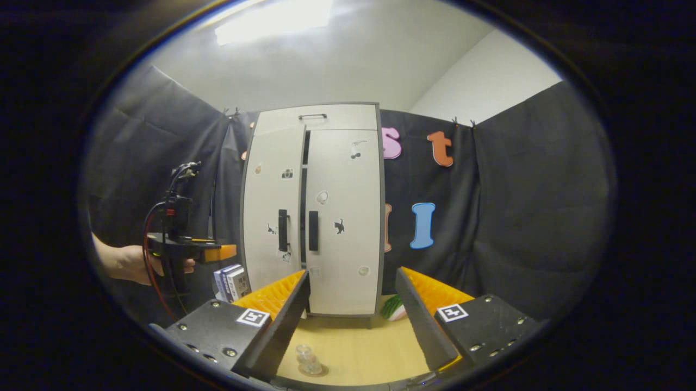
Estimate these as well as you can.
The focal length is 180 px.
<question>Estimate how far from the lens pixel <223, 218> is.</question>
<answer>Roughly 754mm.</answer>
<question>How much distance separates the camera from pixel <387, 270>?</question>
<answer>Roughly 925mm.</answer>
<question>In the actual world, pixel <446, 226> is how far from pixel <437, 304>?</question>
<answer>Roughly 1043mm.</answer>
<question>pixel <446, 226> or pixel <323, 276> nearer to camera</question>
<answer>Pixel <323, 276>.</answer>
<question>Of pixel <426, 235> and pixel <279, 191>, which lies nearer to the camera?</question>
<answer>Pixel <279, 191>.</answer>
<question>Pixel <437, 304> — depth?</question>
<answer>Roughly 82mm.</answer>
